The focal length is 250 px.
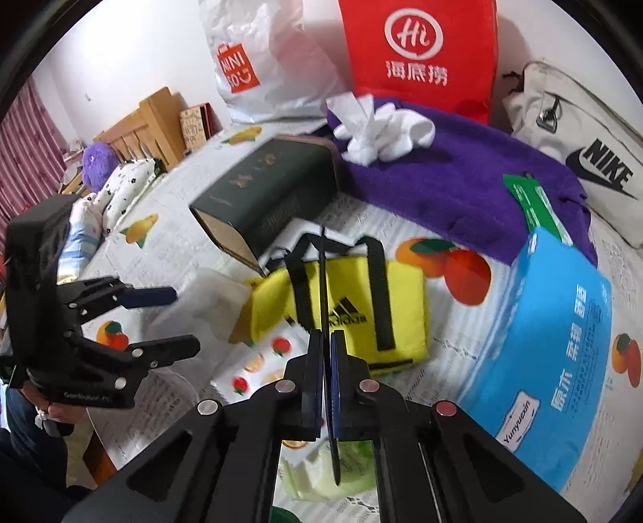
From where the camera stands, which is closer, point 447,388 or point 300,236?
point 447,388

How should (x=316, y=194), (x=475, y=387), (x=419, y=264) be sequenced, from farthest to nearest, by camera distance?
(x=316, y=194) → (x=419, y=264) → (x=475, y=387)

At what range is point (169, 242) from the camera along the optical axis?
25.5 cm

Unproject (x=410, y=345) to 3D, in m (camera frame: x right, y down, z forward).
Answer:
(0.051, 0.043, 0.139)

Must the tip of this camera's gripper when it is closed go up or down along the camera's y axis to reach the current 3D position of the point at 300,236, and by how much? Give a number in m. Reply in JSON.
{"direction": "up", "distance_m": 0.064}

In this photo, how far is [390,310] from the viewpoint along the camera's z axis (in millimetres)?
141

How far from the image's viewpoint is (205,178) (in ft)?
1.06

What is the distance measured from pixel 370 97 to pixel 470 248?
177 millimetres

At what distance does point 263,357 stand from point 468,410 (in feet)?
0.45

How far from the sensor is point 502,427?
0.07m

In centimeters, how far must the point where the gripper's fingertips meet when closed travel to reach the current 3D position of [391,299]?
4.4

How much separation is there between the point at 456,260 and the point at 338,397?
6.32 inches

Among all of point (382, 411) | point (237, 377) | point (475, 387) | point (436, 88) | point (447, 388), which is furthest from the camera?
point (436, 88)

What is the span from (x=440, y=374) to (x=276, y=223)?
6.28 inches

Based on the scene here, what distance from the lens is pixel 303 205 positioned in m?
0.20

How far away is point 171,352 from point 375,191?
0.21 metres

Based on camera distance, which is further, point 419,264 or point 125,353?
point 419,264

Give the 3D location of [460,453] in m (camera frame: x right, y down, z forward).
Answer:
(0.035, 0.047, 0.045)

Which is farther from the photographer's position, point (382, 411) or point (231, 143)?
point (231, 143)

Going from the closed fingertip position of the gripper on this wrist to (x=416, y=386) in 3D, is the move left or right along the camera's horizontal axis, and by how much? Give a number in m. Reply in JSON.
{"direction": "right", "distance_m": 0.057}

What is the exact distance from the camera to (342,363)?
0.300 feet

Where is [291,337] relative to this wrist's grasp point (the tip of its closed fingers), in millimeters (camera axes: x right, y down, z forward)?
(-24, 5, 27)

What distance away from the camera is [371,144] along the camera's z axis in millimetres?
240

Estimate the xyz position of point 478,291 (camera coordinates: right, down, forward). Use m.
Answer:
(0.120, 0.013, 0.168)

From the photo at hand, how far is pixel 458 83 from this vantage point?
231 millimetres

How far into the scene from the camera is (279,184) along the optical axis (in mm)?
175

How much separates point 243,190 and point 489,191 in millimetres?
247
